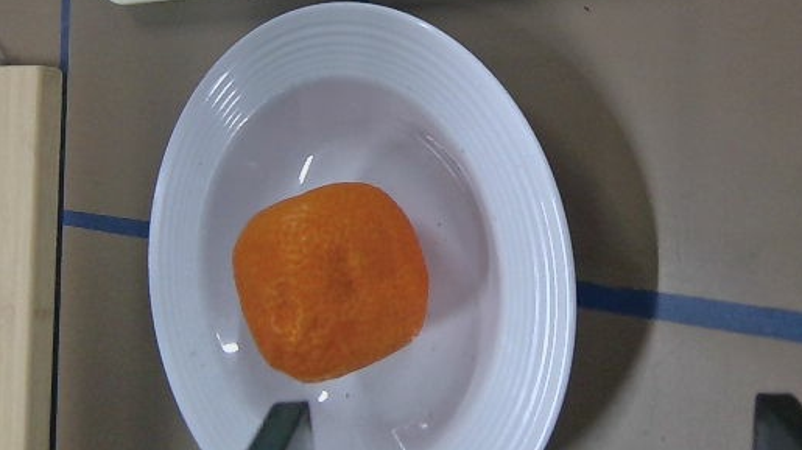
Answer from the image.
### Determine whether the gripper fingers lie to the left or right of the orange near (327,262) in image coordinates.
right

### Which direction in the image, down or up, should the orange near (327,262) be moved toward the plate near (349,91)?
up

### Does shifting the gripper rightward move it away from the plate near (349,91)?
yes

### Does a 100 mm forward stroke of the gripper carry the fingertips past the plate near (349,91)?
no

